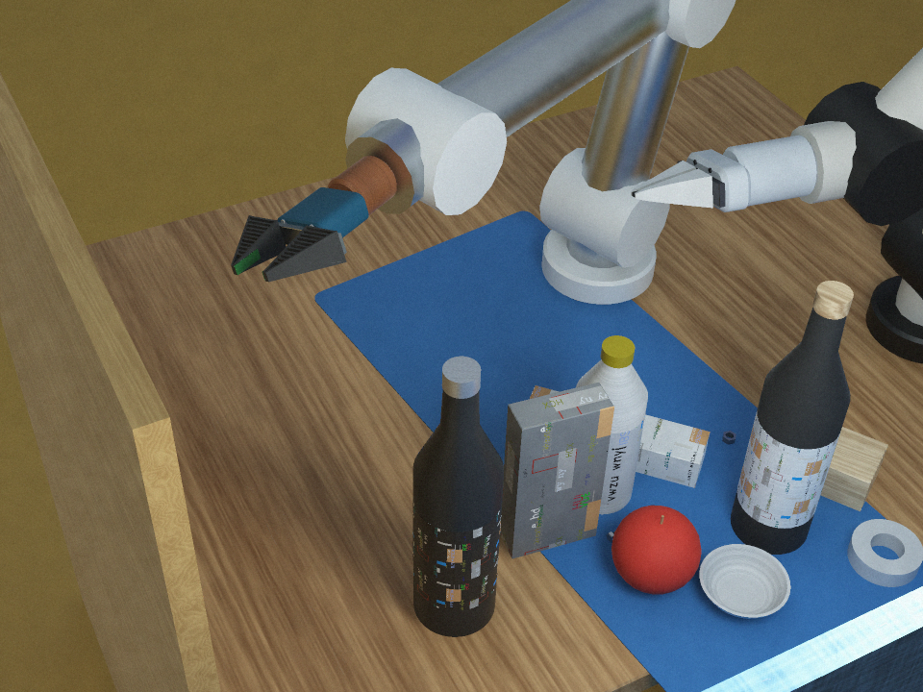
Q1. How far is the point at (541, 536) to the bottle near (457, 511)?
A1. 0.7 feet

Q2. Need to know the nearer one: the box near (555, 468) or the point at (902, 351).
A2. The box near (555, 468)

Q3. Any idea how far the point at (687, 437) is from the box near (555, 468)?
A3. 0.7 feet

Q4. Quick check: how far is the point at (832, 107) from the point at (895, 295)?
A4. 1.1 feet

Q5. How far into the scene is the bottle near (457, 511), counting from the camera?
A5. 3.5 feet

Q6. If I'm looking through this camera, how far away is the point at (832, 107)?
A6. 4.1 feet

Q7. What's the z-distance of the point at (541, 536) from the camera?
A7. 4.1 feet

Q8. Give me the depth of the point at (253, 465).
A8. 4.4 feet

